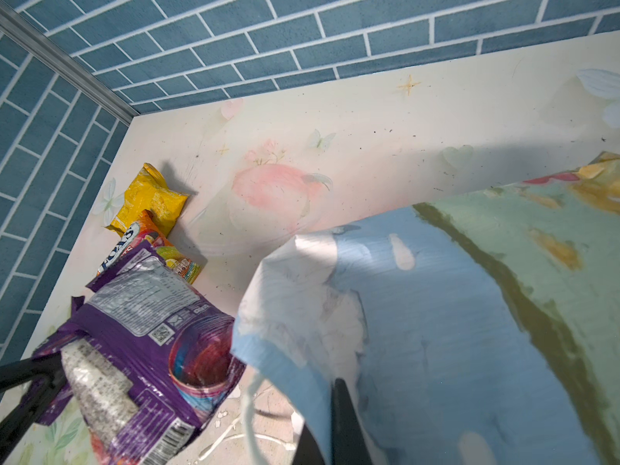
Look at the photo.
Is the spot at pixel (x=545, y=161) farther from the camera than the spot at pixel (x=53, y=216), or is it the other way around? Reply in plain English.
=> Of the spot at pixel (x=545, y=161) and the spot at pixel (x=53, y=216), the more remote from the camera is the spot at pixel (x=53, y=216).
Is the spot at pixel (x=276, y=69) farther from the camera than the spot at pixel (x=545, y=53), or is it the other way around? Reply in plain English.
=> Of the spot at pixel (x=276, y=69) and the spot at pixel (x=545, y=53), the more remote from the camera is the spot at pixel (x=276, y=69).
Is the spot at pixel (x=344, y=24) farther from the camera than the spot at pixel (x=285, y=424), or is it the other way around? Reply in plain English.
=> Of the spot at pixel (x=344, y=24) and the spot at pixel (x=285, y=424), the more remote from the camera is the spot at pixel (x=344, y=24).
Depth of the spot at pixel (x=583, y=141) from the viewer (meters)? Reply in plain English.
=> In this image, the depth of the spot at pixel (x=583, y=141) is roughly 0.264 m.
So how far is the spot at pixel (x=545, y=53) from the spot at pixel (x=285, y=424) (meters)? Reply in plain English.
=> From the spot at pixel (x=545, y=53) to the spot at pixel (x=285, y=424) it is 0.518 m.
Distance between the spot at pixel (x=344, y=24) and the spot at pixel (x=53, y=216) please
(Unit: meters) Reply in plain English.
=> The real-world distance between the spot at pixel (x=344, y=24) and the spot at pixel (x=53, y=216) is approximately 0.664 m.
